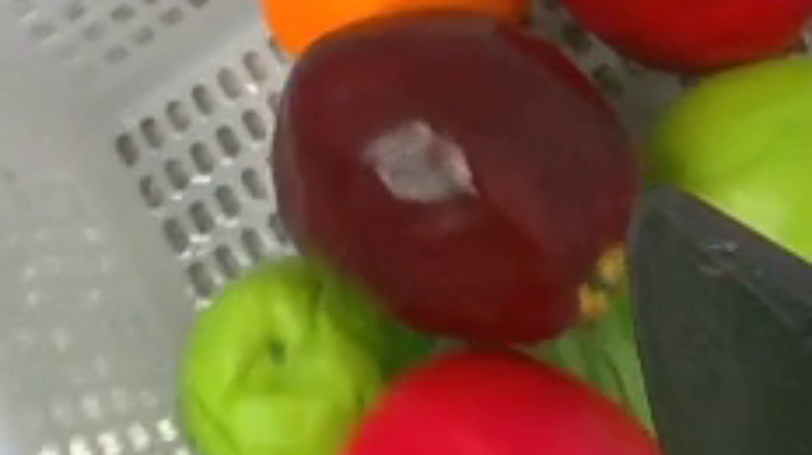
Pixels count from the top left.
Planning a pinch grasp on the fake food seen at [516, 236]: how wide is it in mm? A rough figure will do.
Just about 81mm.

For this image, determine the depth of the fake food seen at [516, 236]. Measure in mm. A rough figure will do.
Somewhere near 287mm.

